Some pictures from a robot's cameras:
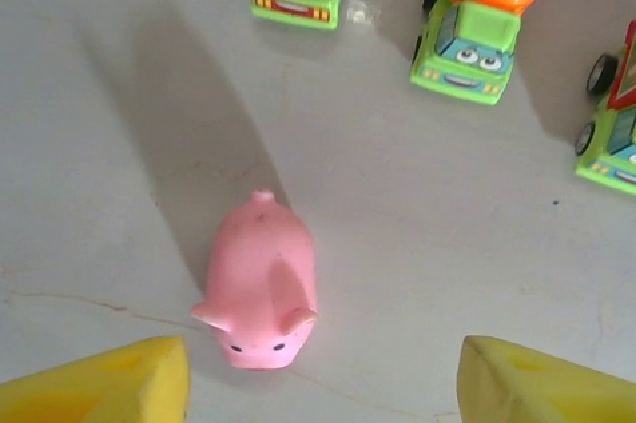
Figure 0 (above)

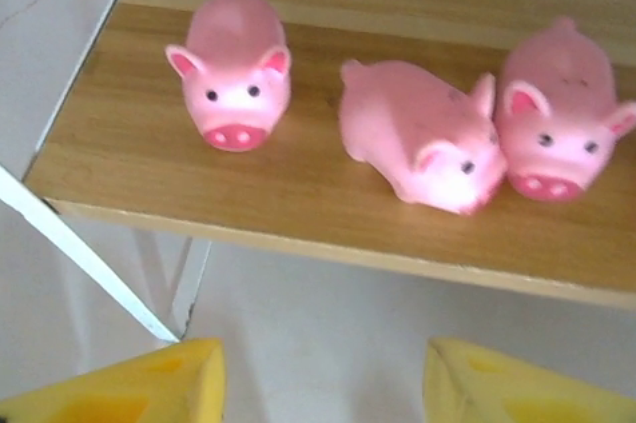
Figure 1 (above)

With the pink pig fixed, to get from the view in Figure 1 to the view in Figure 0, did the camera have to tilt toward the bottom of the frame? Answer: no
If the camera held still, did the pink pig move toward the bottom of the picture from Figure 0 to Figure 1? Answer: no
